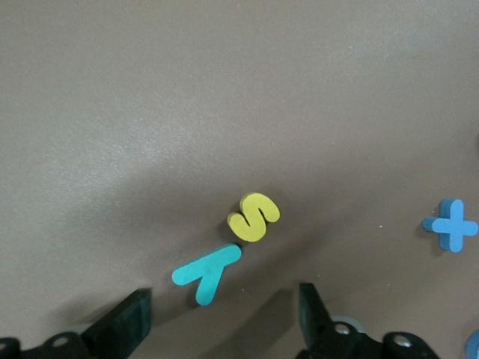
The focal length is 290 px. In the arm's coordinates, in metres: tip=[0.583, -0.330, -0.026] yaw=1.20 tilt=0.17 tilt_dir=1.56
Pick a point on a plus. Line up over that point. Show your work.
Plus: pixel (451, 226)
Spot straight below the gripper: (223, 292)
Offset right in the image ≈ 0.130 m
Offset up in the image ≈ 0.035 m
Image right, in the arm's axes = (cos(yaw), sin(yaw)) = (cos(1.20), sin(1.20)) = (0.362, 0.932)
Image up, in the arm's axes = (-sin(yaw), cos(yaw)) = (-0.932, 0.362)
Move = offset right × image right + offset up × image up = 0.130 × (0.362, 0.932) + 0.035 × (-0.932, 0.362) = (0.014, 0.134) m
Target = tip + move = (0.583, -0.330) + (0.014, 0.134) = (0.597, -0.196) m
Distance to move = √(0.014² + 0.134²) = 0.135 m
Already lined up (within 0.02 m)? 0.135 ≥ 0.02, so no
